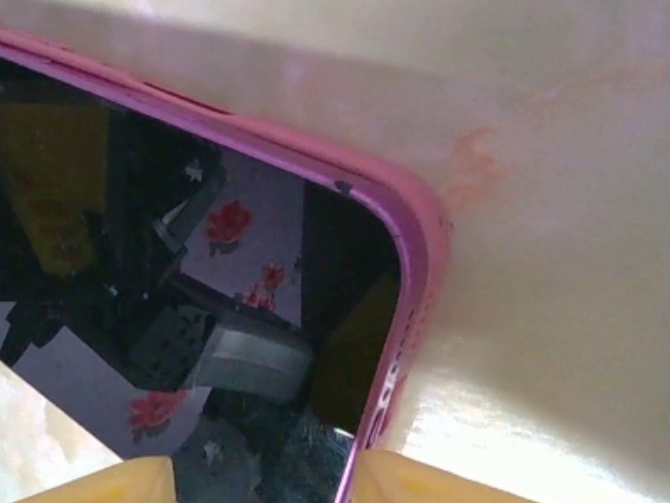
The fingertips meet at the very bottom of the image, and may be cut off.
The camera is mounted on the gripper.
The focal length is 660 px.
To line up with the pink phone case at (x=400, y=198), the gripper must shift right.
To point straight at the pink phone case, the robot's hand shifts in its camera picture up.
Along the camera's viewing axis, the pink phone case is 10 centimetres out.
